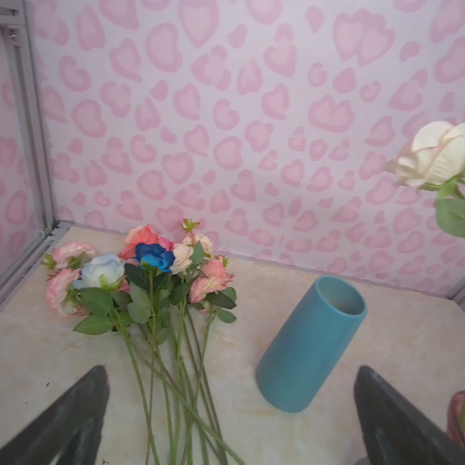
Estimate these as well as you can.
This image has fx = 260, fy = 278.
Will a move to the left bring the gripper farther from the bloom located at [433, 159]?
yes
Taking the bloom located at [433, 159] as the starting point, is the blue vase located at [307, 347] up or down in the frame?
down
which direction should the gripper slide sideways so it gets closer to the blue vase located at [307, 347]?
right
Moving forward 16 inches, would the gripper's fingertips go farther than the blue vase located at [307, 347]?
yes
